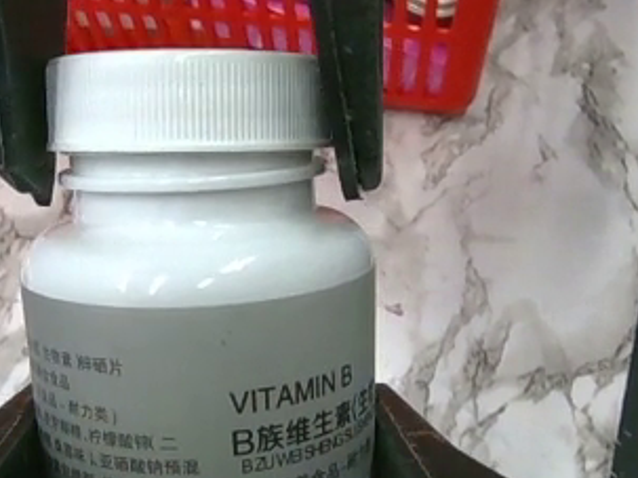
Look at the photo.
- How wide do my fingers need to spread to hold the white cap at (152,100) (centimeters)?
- 1.1 cm
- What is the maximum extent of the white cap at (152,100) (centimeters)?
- 3.4 cm
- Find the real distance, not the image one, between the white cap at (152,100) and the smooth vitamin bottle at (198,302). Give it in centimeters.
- 2.4 cm
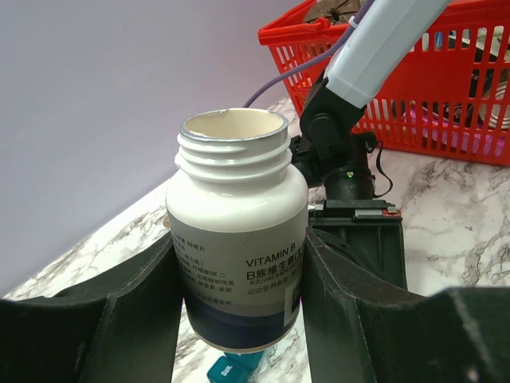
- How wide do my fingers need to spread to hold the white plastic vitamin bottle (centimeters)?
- 4.6 cm
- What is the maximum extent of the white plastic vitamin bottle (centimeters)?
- 9.1 cm
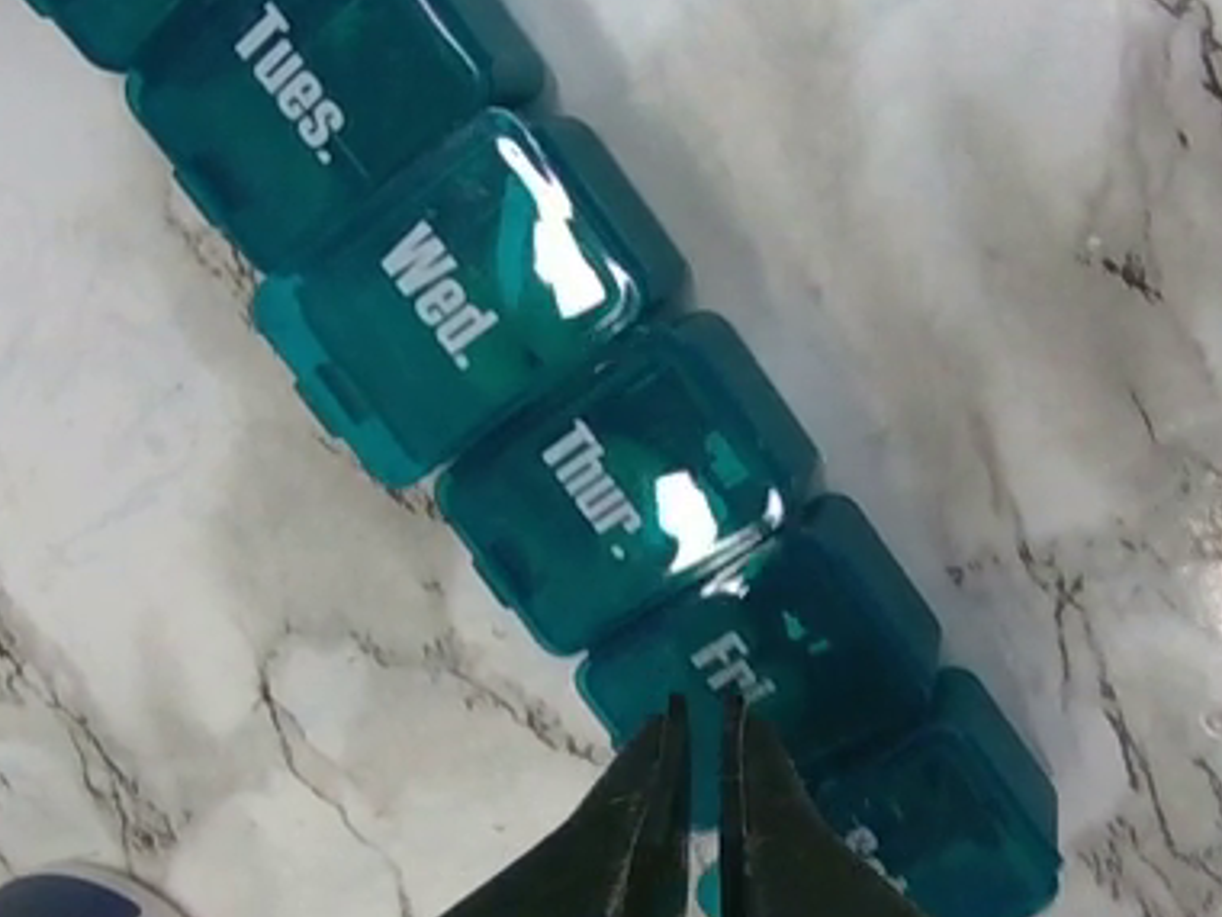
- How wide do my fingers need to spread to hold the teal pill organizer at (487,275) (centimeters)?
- 2.8 cm
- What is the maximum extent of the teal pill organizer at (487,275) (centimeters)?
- 4.5 cm
